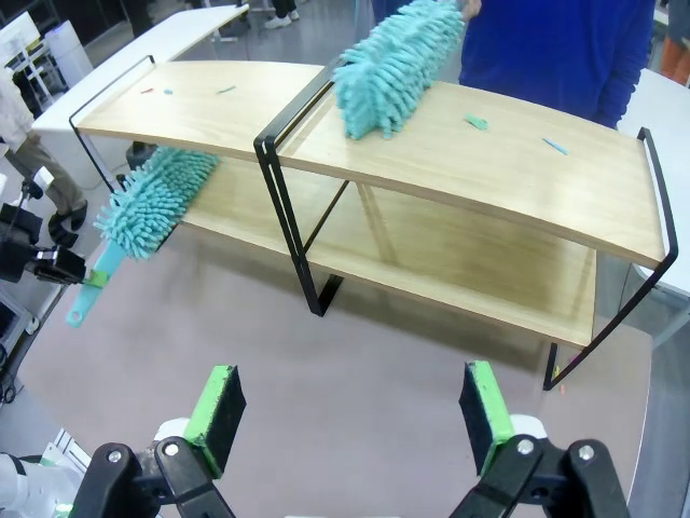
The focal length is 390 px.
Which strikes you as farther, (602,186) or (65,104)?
(65,104)

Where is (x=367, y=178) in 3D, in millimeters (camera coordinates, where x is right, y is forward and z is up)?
(20, 356, 82)

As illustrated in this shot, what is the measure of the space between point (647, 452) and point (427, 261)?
4.500 ft

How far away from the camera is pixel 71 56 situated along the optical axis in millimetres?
2413

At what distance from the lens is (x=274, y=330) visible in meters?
0.652

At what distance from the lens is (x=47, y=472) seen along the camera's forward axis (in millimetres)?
549

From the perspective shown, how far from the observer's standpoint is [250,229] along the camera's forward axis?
22.51 inches

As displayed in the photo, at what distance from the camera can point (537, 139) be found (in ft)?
1.205

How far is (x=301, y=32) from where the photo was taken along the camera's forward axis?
2.948 m

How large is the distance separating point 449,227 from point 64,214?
2.340 metres

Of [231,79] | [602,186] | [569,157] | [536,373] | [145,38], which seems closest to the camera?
[602,186]

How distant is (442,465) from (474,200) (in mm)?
388

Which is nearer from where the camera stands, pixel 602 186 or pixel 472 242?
pixel 602 186

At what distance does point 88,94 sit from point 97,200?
93.4 cm

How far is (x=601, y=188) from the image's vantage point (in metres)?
0.323

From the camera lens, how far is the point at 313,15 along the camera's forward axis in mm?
3212

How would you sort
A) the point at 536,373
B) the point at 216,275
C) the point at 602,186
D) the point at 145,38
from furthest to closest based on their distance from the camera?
the point at 145,38 > the point at 216,275 > the point at 536,373 > the point at 602,186

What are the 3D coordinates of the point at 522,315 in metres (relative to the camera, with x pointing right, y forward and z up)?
(0.220, 0.447, -0.061)

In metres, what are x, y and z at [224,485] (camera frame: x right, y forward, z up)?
(-0.184, 0.507, -0.332)

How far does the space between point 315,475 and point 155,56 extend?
1.723 metres

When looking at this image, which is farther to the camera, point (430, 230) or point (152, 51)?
point (152, 51)

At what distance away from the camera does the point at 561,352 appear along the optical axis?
57.2cm

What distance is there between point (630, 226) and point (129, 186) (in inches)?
26.45
